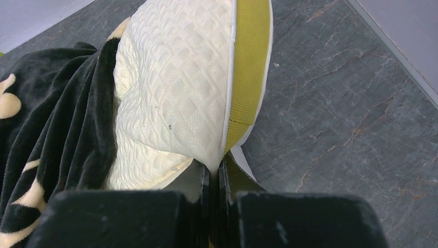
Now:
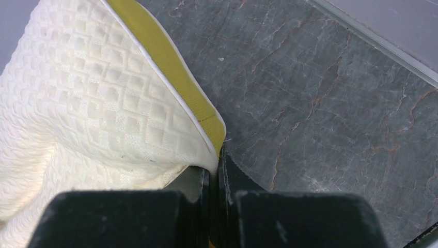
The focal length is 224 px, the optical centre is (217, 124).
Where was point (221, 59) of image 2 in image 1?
[277, 65]
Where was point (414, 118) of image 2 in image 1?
out of view
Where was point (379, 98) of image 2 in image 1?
[418, 146]
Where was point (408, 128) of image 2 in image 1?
[437, 181]
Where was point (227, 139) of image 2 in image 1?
[263, 141]
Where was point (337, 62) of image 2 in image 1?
[387, 101]
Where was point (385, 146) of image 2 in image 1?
[410, 191]
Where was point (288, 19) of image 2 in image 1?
[351, 46]
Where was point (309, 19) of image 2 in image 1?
[371, 53]
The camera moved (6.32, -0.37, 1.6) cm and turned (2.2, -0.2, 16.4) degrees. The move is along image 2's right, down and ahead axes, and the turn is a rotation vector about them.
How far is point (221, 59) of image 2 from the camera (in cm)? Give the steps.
Match in image 1: (277, 65)
Lens distortion: small
Corrected for the turn = (277, 65) rotated by (-2.2, 0.2, -16.4) degrees = (259, 60)
Shift in x = 259 - 221 = 38 px
Pixels from centre = 259 - 217 = 42 px
Depth = (focal length × move right - pixels from centre × move ahead) / shift = (224 × 6.32 - 42 × 1.6) / 38 = (1415.68 - 67.2) / 38 = 1348.48 / 38 = 35.5 cm
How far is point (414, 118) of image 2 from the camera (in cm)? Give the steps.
Match in image 1: out of view, so can't triangulate
Depth ≈ 25.6 cm
